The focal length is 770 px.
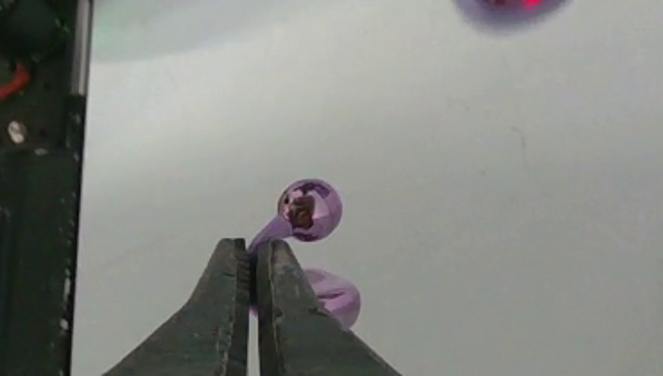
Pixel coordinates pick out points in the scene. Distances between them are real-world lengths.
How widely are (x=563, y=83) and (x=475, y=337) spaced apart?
0.170 metres

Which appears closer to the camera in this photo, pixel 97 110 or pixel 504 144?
pixel 504 144

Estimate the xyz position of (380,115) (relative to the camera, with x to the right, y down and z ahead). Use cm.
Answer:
(3.1, -4.9, 52.2)

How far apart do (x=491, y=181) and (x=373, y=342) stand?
124 mm

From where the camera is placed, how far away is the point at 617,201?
0.473 m

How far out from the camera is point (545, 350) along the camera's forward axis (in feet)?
1.497

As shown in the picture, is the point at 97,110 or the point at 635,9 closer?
the point at 635,9

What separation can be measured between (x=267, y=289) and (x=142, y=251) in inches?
17.10

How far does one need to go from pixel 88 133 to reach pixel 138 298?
5.37 inches

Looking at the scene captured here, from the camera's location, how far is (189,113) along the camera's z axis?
554 mm

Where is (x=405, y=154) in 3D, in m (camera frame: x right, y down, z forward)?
(0.047, -0.022, 0.510)

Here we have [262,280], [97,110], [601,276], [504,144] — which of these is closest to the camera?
[262,280]

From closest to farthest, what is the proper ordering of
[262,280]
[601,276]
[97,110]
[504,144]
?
[262,280] → [601,276] → [504,144] → [97,110]

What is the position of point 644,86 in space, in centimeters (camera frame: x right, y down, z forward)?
(19.0, -6.3, 49.0)

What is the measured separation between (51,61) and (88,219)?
135mm

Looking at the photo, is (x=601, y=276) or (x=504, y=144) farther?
(x=504, y=144)

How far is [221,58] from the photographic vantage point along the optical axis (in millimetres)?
563

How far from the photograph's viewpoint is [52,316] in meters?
0.526

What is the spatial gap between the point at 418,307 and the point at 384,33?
0.628ft

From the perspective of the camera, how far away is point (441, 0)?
0.538 metres

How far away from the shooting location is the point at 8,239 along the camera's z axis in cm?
55.1

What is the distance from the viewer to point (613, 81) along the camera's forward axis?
1.624 feet

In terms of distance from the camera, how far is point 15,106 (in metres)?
0.580
